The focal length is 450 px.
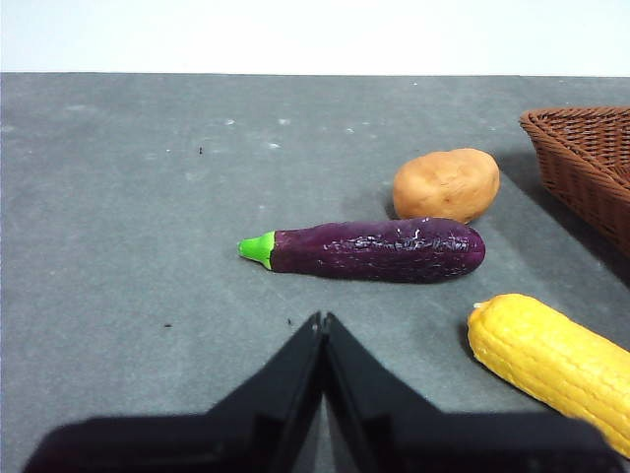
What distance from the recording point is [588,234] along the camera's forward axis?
380mm

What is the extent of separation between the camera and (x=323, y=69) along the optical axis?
71.7 cm

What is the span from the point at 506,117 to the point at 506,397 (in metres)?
0.458

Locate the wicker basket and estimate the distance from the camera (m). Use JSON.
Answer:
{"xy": [587, 164], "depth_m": 0.345}

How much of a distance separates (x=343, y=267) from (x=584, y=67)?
73.6 centimetres

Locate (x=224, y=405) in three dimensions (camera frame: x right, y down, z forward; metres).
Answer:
(-0.018, 0.031, 0.082)

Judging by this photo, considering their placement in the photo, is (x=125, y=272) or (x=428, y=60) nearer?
(x=125, y=272)

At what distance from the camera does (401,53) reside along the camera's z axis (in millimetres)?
724

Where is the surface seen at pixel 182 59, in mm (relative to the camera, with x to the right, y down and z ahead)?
(-210, -267, 674)

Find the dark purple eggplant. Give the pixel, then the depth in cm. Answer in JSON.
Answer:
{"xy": [380, 249], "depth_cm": 29.5}

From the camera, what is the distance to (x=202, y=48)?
67.0 cm

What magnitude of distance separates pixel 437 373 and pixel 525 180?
11.12 inches

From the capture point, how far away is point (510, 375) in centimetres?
23.7

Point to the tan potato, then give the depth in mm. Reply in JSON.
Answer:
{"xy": [445, 184], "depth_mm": 338}

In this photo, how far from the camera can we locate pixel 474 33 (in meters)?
0.723

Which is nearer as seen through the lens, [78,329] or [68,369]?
[68,369]

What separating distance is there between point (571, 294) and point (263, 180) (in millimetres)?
271

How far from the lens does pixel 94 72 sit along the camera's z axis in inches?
26.06

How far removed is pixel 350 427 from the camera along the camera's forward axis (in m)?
0.084

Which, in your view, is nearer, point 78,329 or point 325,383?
point 325,383
